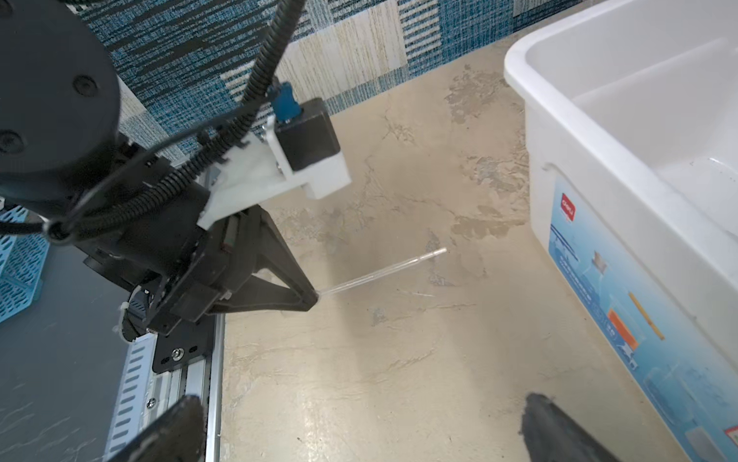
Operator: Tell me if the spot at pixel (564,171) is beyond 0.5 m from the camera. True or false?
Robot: False
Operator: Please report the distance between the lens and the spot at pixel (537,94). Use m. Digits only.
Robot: 0.20
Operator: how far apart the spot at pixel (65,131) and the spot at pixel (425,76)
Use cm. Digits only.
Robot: 54
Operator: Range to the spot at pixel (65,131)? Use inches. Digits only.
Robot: 4
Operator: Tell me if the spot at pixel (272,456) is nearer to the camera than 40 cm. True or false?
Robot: True
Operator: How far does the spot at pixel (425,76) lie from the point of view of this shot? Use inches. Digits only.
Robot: 22
